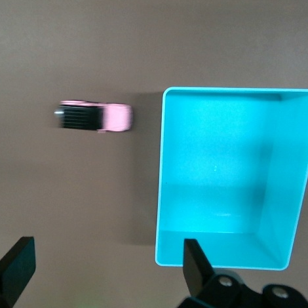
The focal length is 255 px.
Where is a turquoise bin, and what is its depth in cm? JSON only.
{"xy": [225, 252], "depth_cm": 47.5}
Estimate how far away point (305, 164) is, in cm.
38.7
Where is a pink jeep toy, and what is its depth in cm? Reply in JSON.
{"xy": [93, 117], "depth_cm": 44.4}
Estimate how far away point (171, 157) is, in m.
0.509
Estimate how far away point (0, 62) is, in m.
0.486
